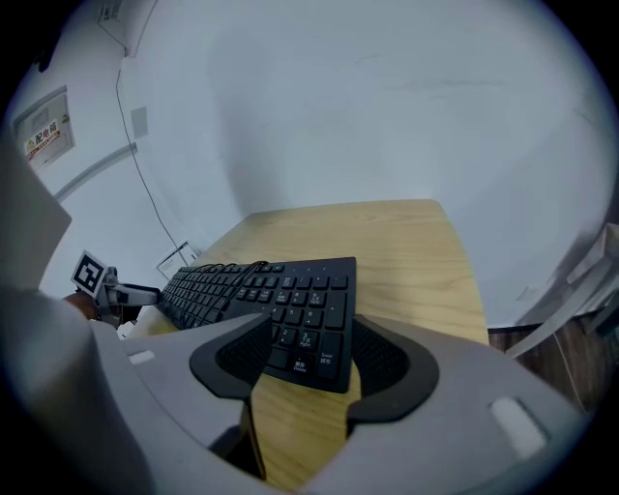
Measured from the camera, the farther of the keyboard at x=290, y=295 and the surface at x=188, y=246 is the surface at x=188, y=246.
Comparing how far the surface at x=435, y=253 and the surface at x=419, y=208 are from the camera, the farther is the surface at x=419, y=208.
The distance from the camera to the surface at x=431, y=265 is 137 mm.
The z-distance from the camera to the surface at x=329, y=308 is 107 mm.
